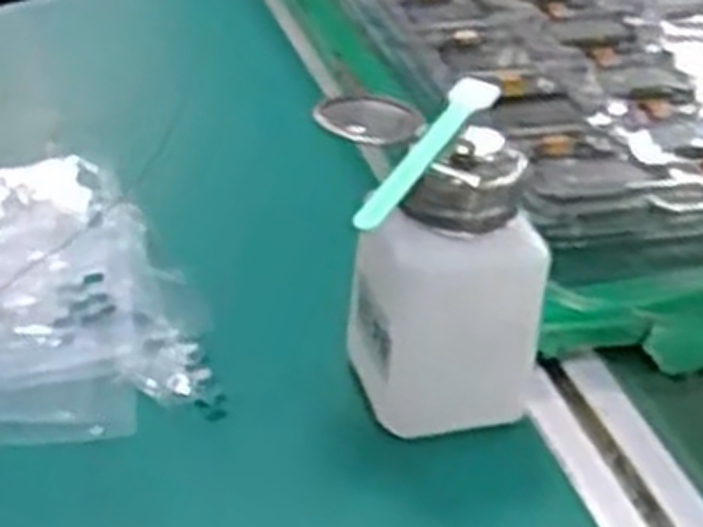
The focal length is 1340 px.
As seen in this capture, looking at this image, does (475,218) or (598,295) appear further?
(598,295)

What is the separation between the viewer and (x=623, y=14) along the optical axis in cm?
70.7

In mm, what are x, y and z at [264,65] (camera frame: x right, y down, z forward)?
(-48, -108, 729)

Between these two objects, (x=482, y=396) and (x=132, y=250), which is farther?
(x=132, y=250)

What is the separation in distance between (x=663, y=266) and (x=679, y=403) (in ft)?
0.203

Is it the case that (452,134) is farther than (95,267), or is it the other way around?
(95,267)

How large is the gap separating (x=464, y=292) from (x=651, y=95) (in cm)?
23.7

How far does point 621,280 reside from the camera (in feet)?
1.729

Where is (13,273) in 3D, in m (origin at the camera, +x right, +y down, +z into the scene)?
(-0.135, 0.004, 0.525)

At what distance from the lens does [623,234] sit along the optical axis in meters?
0.547

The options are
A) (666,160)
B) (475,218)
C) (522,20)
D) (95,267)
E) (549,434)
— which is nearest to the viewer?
(475,218)

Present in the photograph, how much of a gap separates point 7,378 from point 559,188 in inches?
9.22

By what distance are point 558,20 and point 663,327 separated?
23.6 cm

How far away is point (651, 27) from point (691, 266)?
0.654ft

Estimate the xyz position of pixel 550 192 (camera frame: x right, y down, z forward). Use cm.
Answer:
(8.0, -2.9, 55.0)

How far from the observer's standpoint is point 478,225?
1.397 feet

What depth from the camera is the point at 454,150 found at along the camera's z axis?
426mm

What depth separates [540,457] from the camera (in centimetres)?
46.3

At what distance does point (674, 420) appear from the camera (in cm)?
49.5

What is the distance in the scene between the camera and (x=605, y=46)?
0.671 meters

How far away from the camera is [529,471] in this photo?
0.457 m

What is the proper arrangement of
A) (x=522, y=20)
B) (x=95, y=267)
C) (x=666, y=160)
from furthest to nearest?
(x=522, y=20), (x=666, y=160), (x=95, y=267)

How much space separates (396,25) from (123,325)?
0.249 metres
